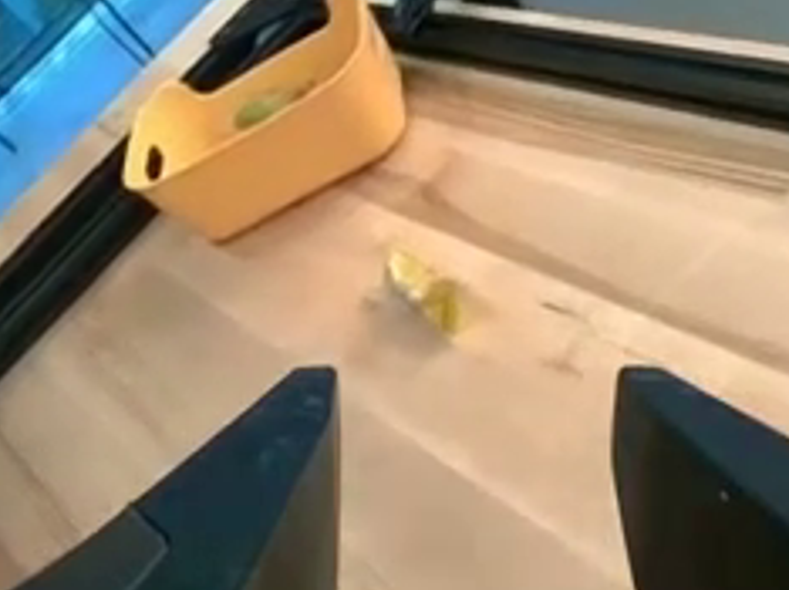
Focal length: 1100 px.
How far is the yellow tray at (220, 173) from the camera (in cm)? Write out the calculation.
Real span ≈ 14.8 cm
Opposite edges: (144, 194), (389, 52)
Apparent span = √((389 - 144)² + (194 - 52)²) = 283 px
Distance = focal length · real span / apparent span = 1100 · 14.8 / 283 = 57.5 cm
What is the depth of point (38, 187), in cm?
80.2
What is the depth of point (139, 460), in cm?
52.2
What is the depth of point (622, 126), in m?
0.49
